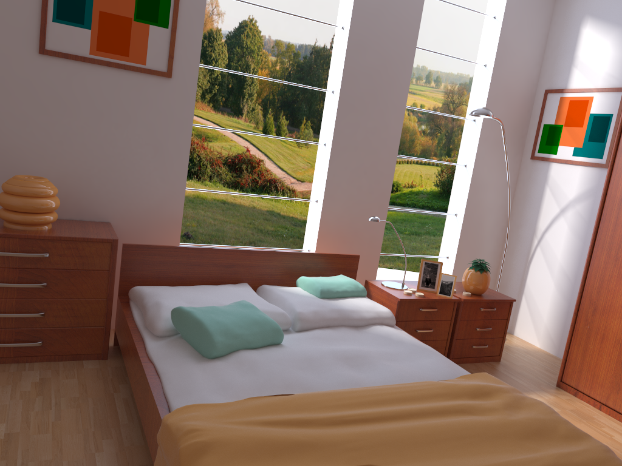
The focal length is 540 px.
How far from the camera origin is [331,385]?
2067 mm

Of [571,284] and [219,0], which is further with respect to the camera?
[219,0]

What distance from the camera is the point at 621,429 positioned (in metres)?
2.78

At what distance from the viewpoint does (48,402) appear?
7.31ft

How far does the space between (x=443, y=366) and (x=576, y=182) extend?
6.64 feet

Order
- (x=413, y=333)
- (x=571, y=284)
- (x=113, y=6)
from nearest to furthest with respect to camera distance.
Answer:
1. (x=113, y=6)
2. (x=413, y=333)
3. (x=571, y=284)

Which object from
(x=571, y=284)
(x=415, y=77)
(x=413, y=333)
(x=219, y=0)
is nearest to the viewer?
(x=413, y=333)

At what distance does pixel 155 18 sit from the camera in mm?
2826

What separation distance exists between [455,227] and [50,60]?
2901 millimetres

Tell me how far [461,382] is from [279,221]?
143 inches

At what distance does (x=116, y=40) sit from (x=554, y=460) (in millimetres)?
2686

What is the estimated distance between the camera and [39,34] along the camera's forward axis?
8.61 ft

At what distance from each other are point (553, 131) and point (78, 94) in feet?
10.4

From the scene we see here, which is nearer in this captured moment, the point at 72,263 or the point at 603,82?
the point at 72,263

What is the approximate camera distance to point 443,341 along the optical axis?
3257 millimetres

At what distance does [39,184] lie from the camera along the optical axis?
2.50m

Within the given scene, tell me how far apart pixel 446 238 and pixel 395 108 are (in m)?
1.17

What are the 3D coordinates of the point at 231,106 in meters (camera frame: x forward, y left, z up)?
(5.21, 0.77, 1.22)

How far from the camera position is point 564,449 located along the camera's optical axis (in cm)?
182

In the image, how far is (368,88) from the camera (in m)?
3.46

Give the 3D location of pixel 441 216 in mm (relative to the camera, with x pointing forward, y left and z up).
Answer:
(5925, -1433, 177)

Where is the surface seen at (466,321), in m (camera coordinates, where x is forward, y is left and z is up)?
(3.30, -0.95, -0.54)

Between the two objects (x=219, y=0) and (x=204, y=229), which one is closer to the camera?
(x=219, y=0)
